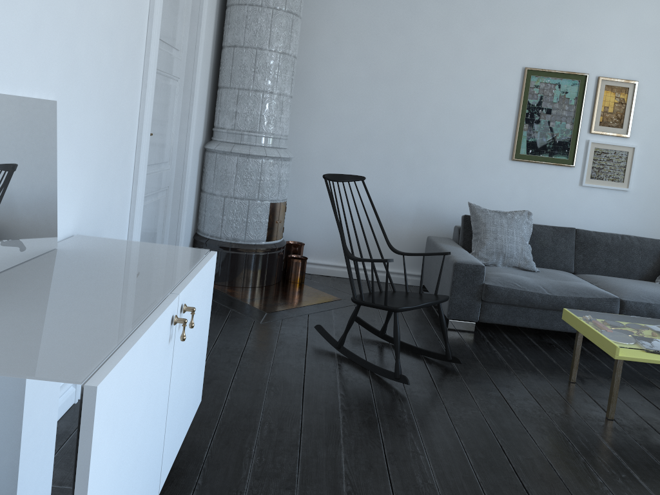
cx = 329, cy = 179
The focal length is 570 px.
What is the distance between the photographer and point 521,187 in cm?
503

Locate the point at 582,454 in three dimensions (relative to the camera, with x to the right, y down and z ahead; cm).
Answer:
(109, 119, 245)

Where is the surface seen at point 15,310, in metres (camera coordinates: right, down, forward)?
(-4.32, 1.79, 7.80)

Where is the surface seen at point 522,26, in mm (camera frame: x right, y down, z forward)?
(1666, -1332, 4916)

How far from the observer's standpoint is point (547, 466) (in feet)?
7.62

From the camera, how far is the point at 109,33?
2327 mm

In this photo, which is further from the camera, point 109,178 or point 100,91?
point 109,178

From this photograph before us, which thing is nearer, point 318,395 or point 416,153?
point 318,395

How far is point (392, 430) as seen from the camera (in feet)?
8.09

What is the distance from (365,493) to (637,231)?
13.4 ft

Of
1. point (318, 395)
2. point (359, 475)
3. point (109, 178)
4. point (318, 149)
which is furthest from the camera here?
point (318, 149)

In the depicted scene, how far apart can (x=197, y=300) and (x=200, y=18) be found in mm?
2444

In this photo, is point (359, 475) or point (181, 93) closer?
point (359, 475)

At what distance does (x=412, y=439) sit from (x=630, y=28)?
4.17 m

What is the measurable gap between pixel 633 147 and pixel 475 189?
1424 mm

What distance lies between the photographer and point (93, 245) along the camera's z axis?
8.89 meters

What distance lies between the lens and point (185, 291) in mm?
1720

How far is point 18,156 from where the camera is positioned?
1690 millimetres

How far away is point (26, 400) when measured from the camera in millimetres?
1032

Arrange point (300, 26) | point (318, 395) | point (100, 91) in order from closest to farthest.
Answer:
point (100, 91) → point (318, 395) → point (300, 26)

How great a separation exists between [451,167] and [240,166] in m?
1.89

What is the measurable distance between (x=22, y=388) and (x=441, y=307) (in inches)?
102

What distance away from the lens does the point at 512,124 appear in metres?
4.98
